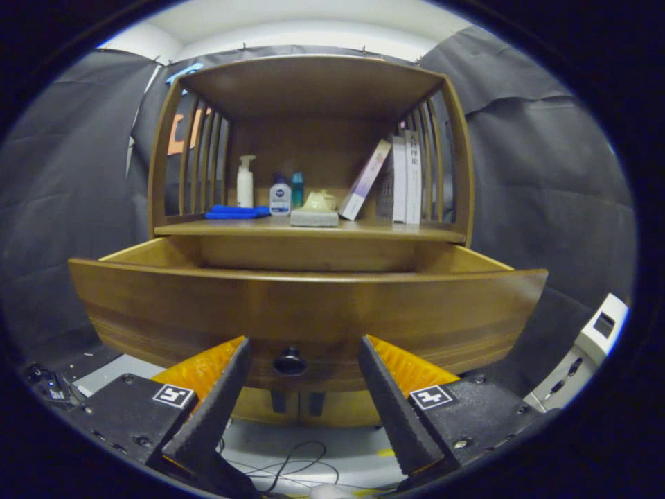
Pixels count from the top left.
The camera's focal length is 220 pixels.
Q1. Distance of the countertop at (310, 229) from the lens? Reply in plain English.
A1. I'd say 31.5 centimetres.

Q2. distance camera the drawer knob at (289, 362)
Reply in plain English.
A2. I'd say 14.2 centimetres.

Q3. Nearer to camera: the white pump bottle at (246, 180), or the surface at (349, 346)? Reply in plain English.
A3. The surface at (349, 346) sits closer.

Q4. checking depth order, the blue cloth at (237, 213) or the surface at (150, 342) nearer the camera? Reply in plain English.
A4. The surface at (150, 342) is in front.

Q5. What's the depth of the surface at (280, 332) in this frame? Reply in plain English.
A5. Maybe 15.2 centimetres.

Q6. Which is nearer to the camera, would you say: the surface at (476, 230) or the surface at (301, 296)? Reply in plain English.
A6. The surface at (301, 296) is nearer the lens.

